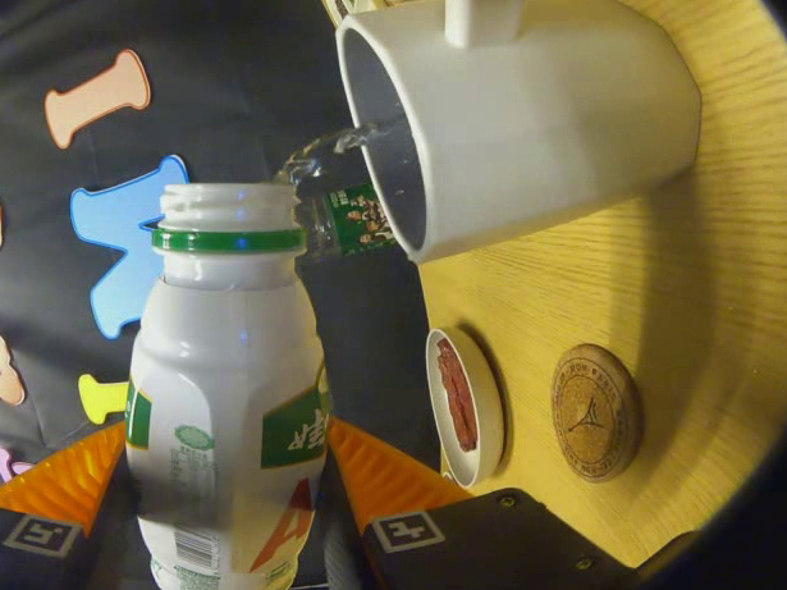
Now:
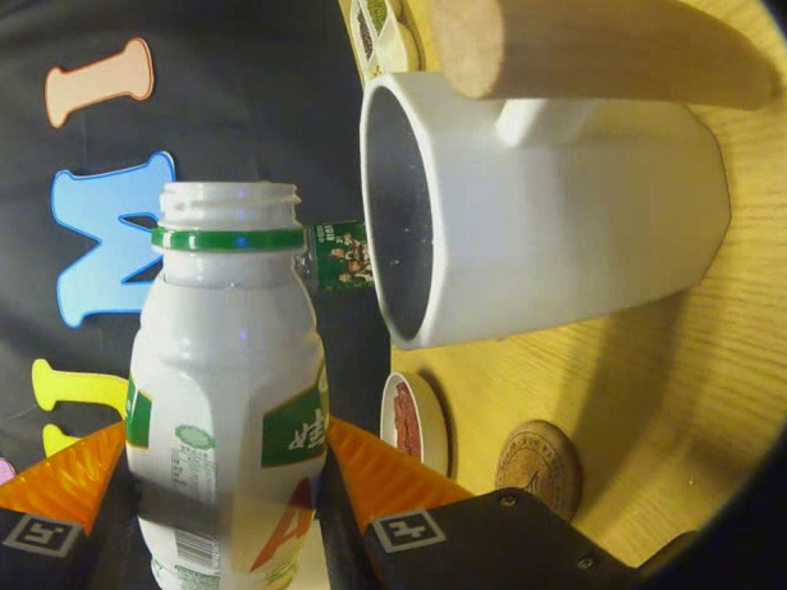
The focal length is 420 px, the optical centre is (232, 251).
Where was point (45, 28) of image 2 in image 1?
[33, 54]
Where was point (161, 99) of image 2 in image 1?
[161, 105]
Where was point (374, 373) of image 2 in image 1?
[415, 334]
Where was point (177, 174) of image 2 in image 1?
[189, 175]
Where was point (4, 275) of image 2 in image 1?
[36, 299]
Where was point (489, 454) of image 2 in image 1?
[540, 392]
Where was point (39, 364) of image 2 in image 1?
[84, 380]
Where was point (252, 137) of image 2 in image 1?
[256, 129]
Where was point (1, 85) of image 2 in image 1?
[1, 116]
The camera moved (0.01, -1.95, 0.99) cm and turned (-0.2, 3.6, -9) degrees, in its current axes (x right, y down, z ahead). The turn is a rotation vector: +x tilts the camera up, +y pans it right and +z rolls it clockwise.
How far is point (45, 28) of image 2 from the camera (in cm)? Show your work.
Match in image 1: (33, 54)
Lens distortion: too large to triangulate
Depth ≈ 94.3 cm
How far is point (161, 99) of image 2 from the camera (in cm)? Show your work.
Match in image 1: (161, 105)
Lens distortion: too large to triangulate
Depth ≈ 86.8 cm
